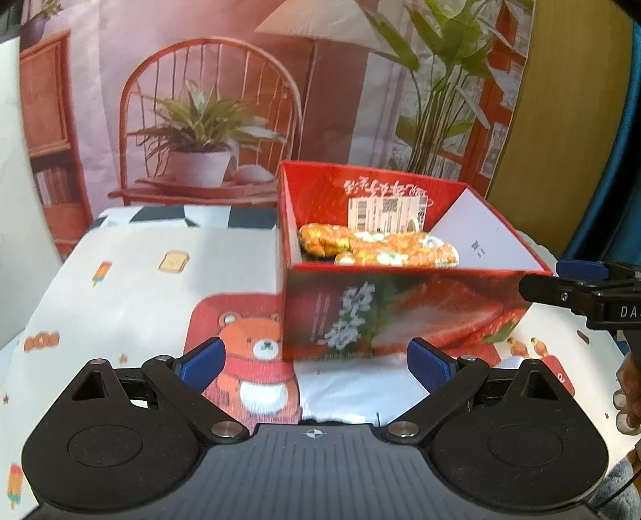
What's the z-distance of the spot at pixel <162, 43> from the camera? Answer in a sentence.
The z-distance from the camera to the spot at pixel <162, 43> is 40.6 cm.
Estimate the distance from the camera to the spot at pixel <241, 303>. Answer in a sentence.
The distance between the lens and the spot at pixel <241, 303> is 35.8 cm.
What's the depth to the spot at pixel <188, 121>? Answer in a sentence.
The spot at pixel <188, 121> has a depth from the camera of 53.0 cm.
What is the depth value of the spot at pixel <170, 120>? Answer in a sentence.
From the lens, the spot at pixel <170, 120> is about 52.2 cm away.
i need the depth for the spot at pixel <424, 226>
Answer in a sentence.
The camera sees the spot at pixel <424, 226> at a depth of 47.5 cm.
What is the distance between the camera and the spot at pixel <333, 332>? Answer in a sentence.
The picture puts the spot at pixel <333, 332> at a depth of 27.8 cm.
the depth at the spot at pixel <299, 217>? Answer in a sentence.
Seen from the camera, the spot at pixel <299, 217> lies at a depth of 44.3 cm.
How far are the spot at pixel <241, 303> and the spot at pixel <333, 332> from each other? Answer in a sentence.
In the real scene, the spot at pixel <241, 303> and the spot at pixel <333, 332> are separated by 13.5 cm, point to point.
